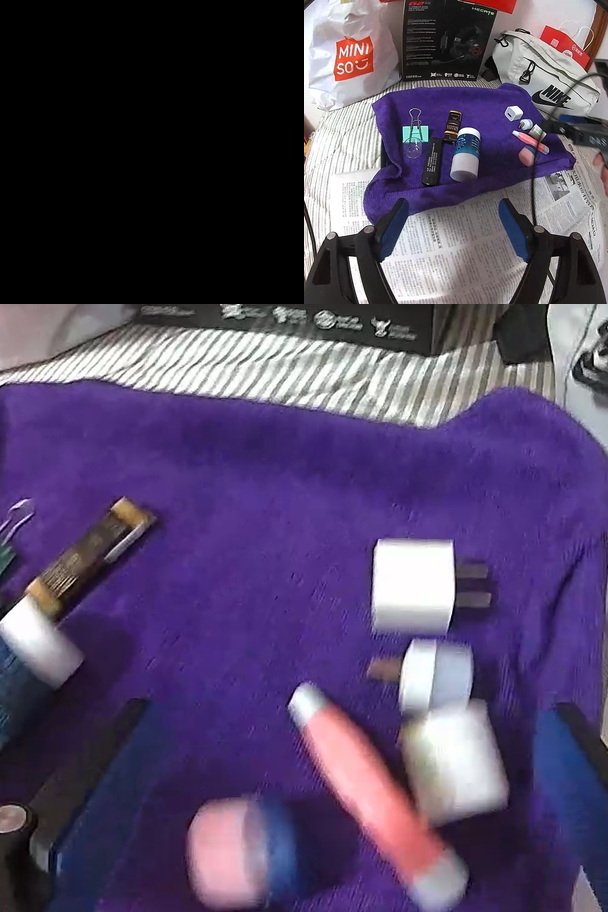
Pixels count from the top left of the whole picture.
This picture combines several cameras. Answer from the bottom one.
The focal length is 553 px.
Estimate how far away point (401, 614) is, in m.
0.194
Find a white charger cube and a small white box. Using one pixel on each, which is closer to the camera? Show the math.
White charger cube: pixel (414, 593), depth ≈ 19.1 cm
Small white box: pixel (455, 759), depth ≈ 15.6 cm
Compare the depths: 15.6 < 19.1
Closer: small white box
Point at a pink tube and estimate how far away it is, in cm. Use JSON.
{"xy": [379, 794], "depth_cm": 16.5}
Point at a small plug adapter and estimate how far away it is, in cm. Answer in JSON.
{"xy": [436, 678], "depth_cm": 17.6}
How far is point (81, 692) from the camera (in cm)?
20.0
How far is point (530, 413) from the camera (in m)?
0.218
